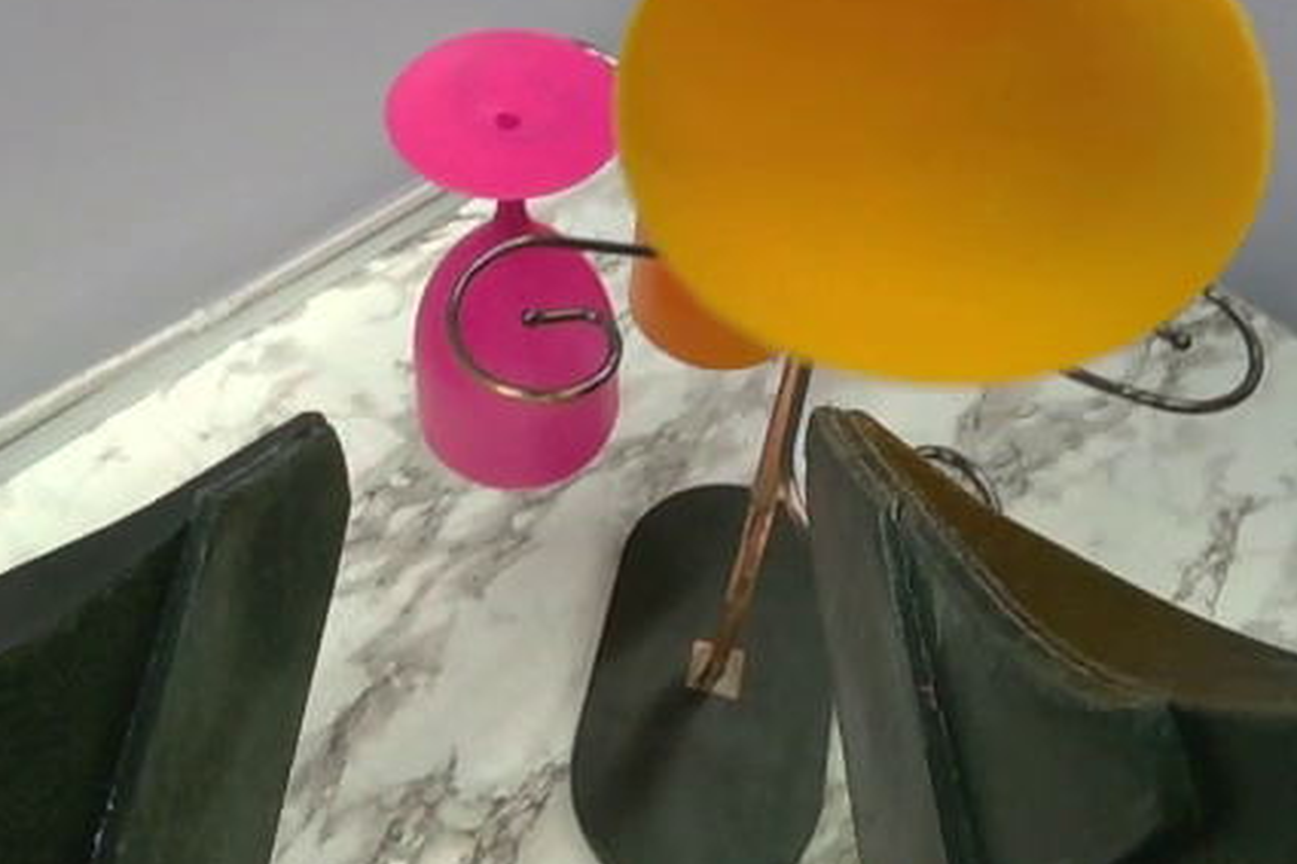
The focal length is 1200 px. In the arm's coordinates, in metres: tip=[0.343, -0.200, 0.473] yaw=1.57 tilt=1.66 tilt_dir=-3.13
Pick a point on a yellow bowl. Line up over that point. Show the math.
Yellow bowl: at (947, 96)
Spot straight below the gripper: below the image
Gap right in the image ≈ 0.050 m
Gap up in the image ≈ 0.046 m
Image right, in the arm's axes = (cos(yaw), sin(yaw)) = (cos(1.57), sin(1.57)) = (0.001, 1.000)
Image up, in the arm's axes = (-sin(yaw), cos(yaw)) = (-1.000, 0.001)
Move = gap right × image right + gap up × image up = 0.050 × (0.001, 1.000) + 0.046 × (-1.000, 0.001) = (-0.046, 0.050) m
New position = tip + move = (0.343, -0.200) + (-0.046, 0.050) = (0.297, -0.150) m
Length of the move = √((-0.046)² + 0.050²) = 0.068 m
Lined up before the move (within 0.02 m)? 0.068 ≥ 0.02, so no
